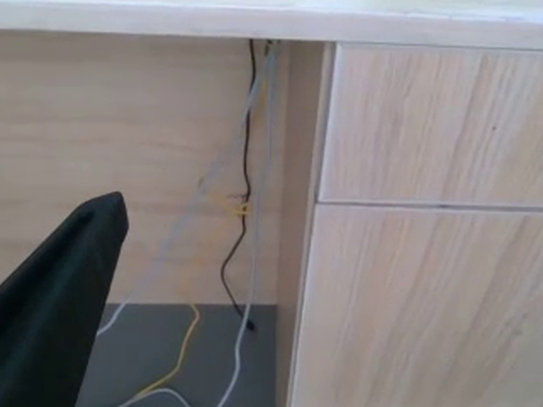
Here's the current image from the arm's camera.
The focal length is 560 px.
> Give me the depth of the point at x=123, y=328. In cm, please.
125.0 centimeters from the camera.
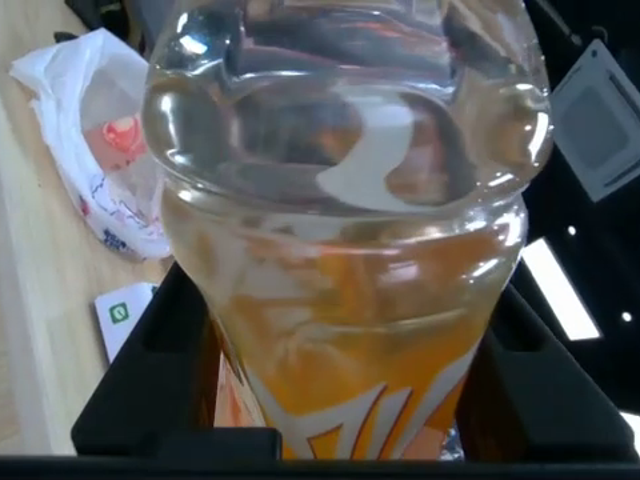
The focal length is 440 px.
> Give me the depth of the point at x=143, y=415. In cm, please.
6.9 centimeters from the camera.
